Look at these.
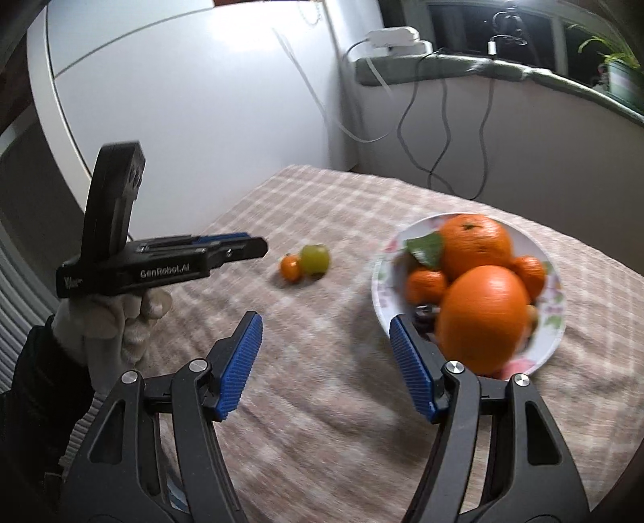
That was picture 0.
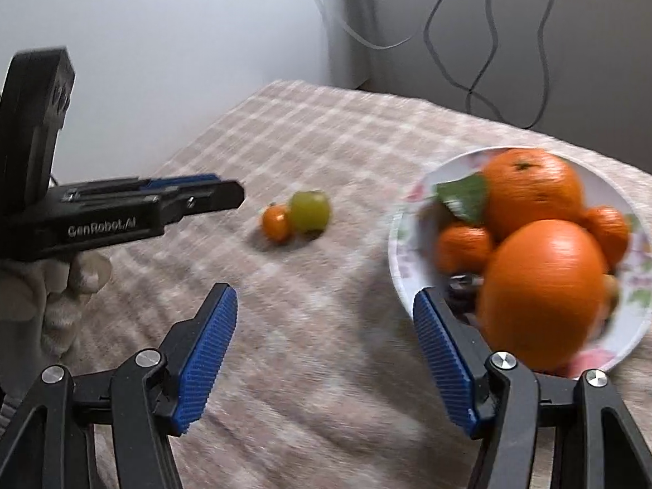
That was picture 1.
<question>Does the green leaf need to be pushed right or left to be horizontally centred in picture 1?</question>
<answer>left</answer>
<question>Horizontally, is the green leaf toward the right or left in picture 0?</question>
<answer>right</answer>
